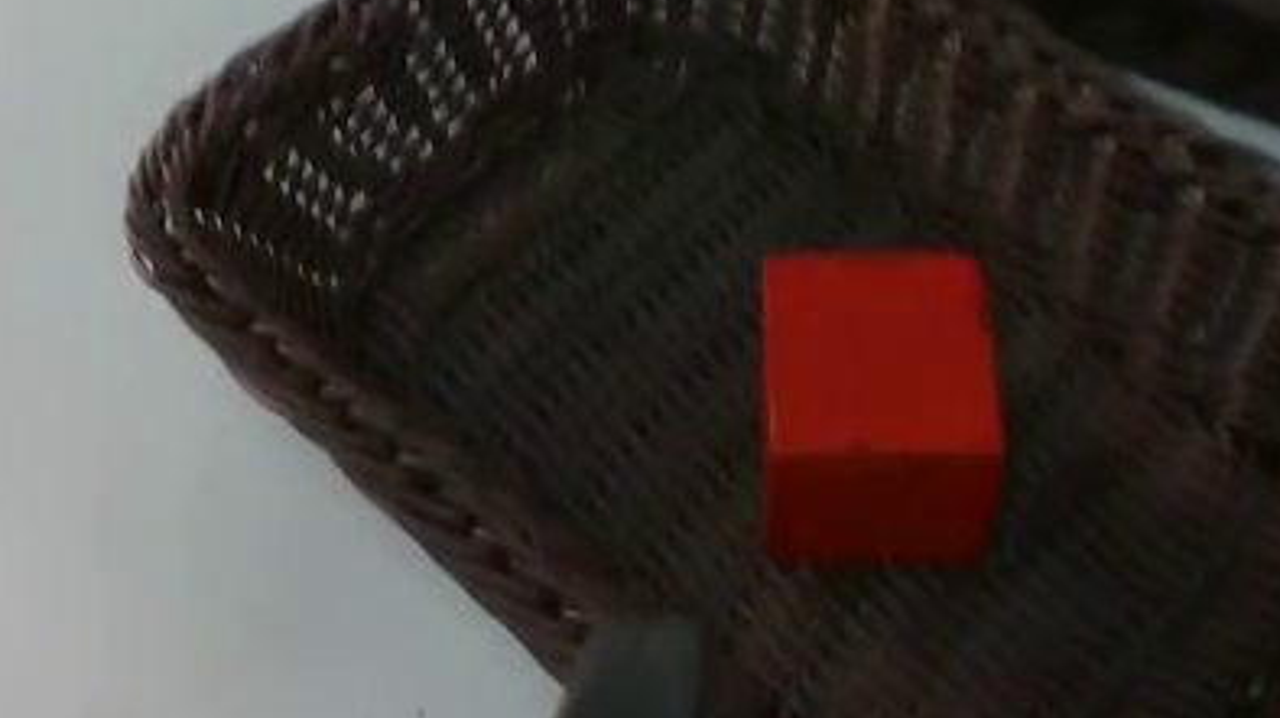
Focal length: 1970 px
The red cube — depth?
41.1 centimetres
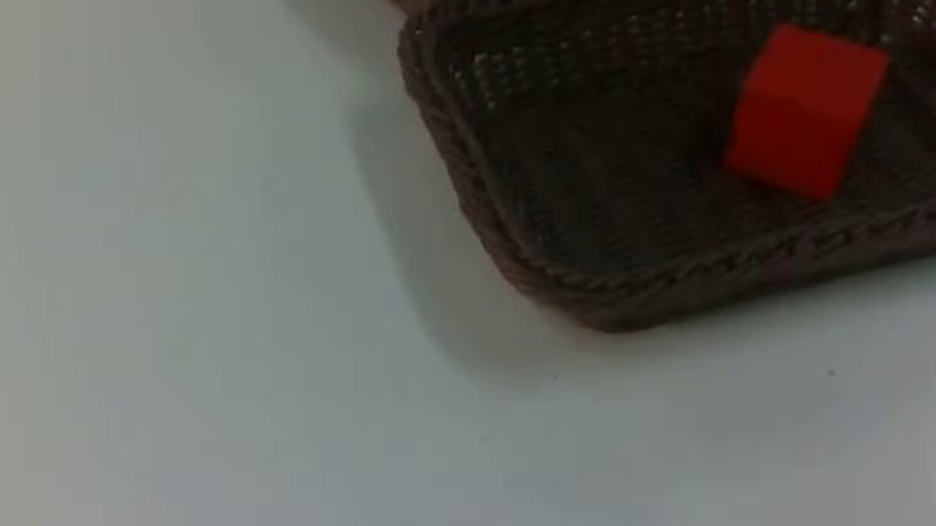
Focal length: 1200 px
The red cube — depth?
50.6 centimetres
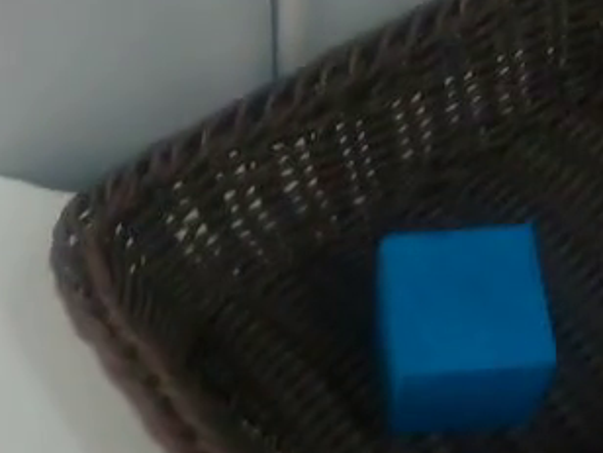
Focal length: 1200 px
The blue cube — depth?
36.1 centimetres
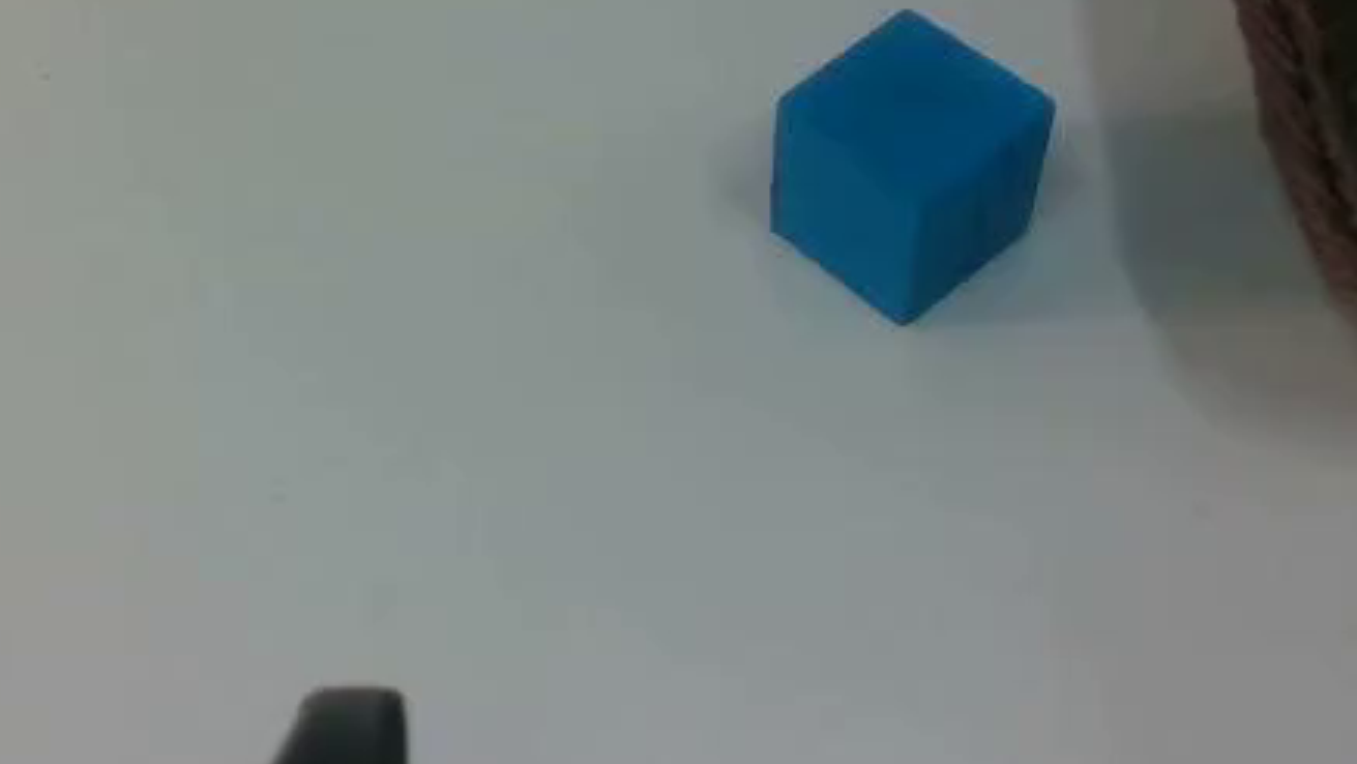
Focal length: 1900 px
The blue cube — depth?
47.0 centimetres
